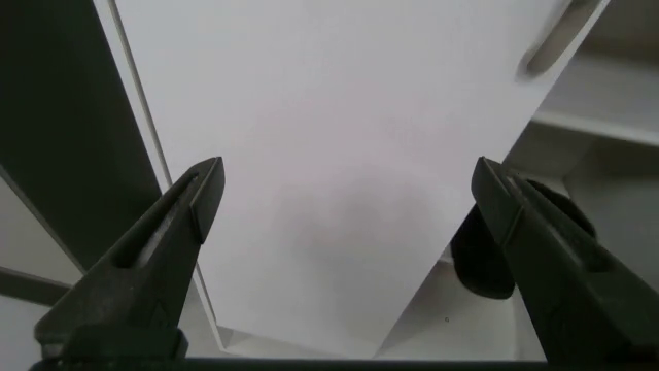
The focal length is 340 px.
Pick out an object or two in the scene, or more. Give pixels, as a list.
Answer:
- closed door [340, 155]

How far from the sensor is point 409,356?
0.495m

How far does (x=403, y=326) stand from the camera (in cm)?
51.2
